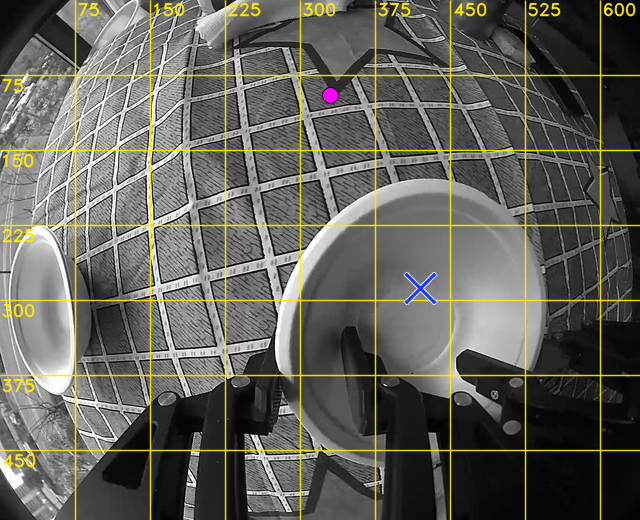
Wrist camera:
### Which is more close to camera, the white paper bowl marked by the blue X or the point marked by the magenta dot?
the white paper bowl marked by the blue X

